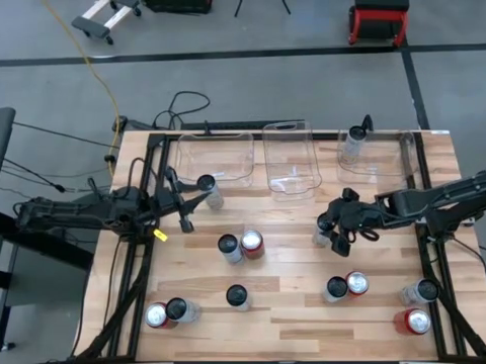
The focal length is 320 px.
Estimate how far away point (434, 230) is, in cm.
90.1
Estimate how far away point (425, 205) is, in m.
0.703
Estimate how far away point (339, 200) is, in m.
0.811
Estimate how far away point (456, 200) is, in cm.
69.6
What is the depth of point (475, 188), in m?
0.672
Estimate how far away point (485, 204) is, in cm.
76.5
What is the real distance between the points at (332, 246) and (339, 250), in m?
0.020
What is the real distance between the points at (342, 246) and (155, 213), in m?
0.484
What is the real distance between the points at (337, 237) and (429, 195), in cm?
24.0
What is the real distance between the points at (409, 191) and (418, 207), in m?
0.042
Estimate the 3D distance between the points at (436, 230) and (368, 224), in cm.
28.7
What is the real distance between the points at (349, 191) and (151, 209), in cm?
52.1
